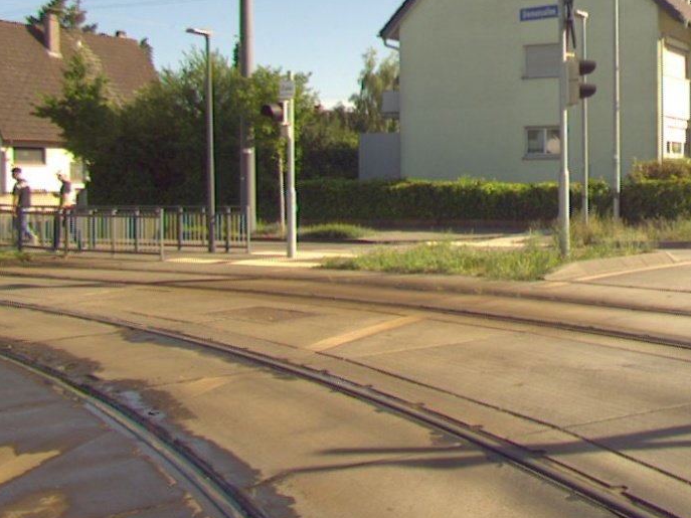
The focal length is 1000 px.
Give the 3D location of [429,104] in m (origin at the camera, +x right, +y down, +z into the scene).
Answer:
(3.07, -5.44, 36.39)

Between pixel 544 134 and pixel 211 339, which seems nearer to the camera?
pixel 211 339

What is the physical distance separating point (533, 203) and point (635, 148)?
234 inches

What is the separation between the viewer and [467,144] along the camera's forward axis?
3556 centimetres

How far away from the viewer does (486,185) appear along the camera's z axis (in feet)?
96.4

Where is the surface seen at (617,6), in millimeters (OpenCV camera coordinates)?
(8874, -8094, 31810)

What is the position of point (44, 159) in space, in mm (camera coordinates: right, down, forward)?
(-14716, -4998, 54779)

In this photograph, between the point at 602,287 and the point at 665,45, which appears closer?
the point at 602,287

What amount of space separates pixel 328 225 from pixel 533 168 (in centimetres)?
723

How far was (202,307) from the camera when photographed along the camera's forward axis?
41.1ft

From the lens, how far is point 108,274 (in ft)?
59.3

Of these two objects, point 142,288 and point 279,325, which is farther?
point 142,288

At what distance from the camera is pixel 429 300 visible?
40.2 feet

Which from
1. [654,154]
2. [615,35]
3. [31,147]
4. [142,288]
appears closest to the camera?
[142,288]

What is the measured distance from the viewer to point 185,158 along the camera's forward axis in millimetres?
38337

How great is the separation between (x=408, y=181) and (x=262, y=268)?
14236mm

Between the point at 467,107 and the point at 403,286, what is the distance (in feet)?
73.3

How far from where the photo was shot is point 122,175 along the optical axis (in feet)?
129

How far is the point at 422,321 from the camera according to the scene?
34.2 ft

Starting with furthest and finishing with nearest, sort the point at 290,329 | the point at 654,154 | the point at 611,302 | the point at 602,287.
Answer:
the point at 654,154, the point at 602,287, the point at 611,302, the point at 290,329

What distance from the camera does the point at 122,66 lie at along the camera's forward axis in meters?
61.8

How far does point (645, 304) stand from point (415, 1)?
2701 centimetres

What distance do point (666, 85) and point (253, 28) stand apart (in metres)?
13.4
